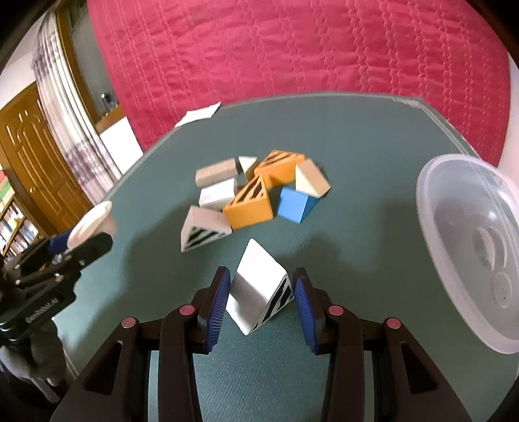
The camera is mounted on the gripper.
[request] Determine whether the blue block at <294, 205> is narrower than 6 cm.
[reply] yep
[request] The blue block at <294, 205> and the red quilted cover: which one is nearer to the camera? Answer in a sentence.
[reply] That's the blue block.
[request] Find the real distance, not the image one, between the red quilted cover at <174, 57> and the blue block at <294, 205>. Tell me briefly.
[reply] approx 70.4 cm
